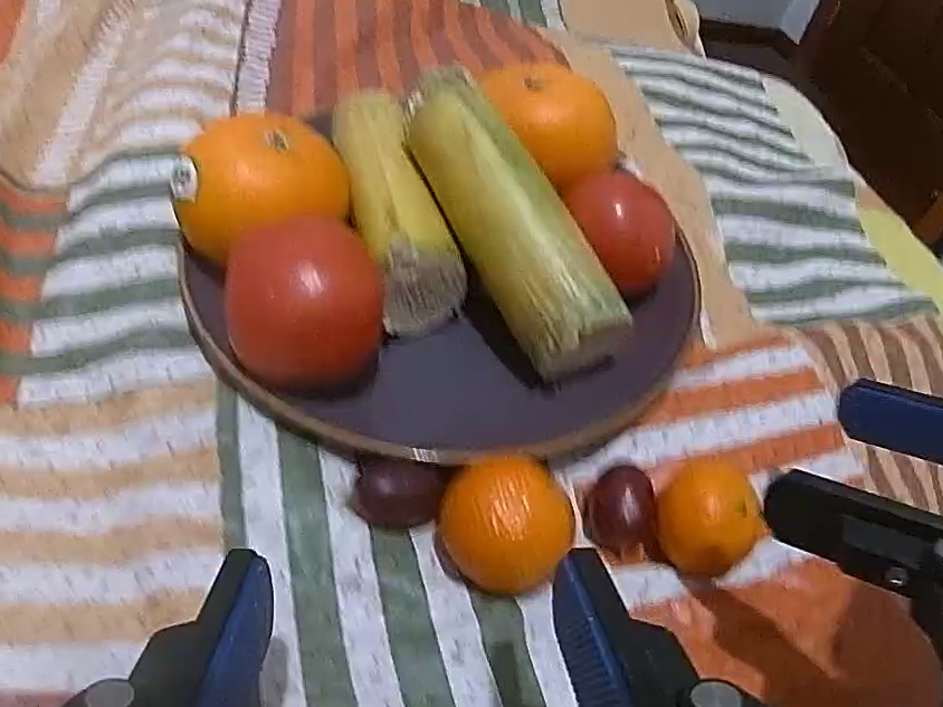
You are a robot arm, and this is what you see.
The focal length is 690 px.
To reach the red tomato located at (305, 287), the small orange fruit located at (504, 509) would have to move horizontally in the image, toward the left.
The vertical direction in the picture that takes the dark round plate located at (455, 393) to the small orange fruit located at (504, 509) is down.
The red tomato located at (305, 287), compared to the dark round plate located at (455, 393), appears on the left side in the image.
Sliding the small orange fruit located at (504, 509) over to the red tomato located at (305, 287) would move it in the image in this vertical direction: up.
